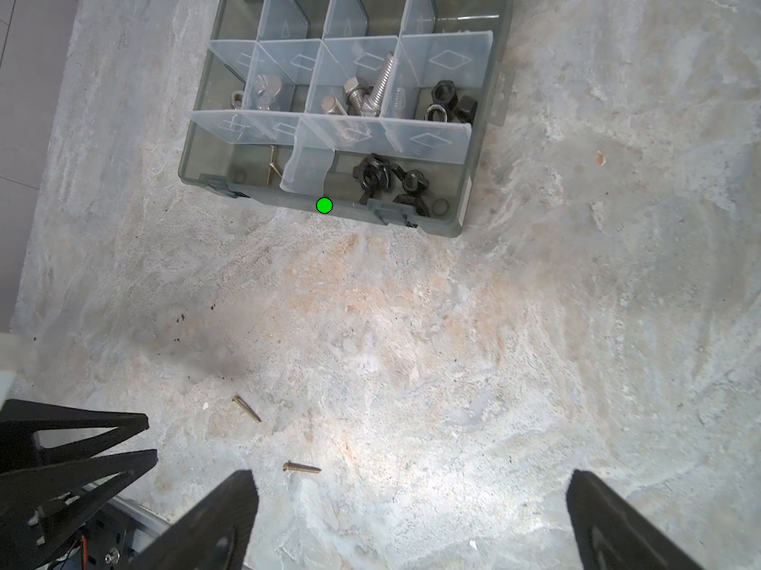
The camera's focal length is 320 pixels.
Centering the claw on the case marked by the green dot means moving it 7.2 cm left and 3.5 cm up.
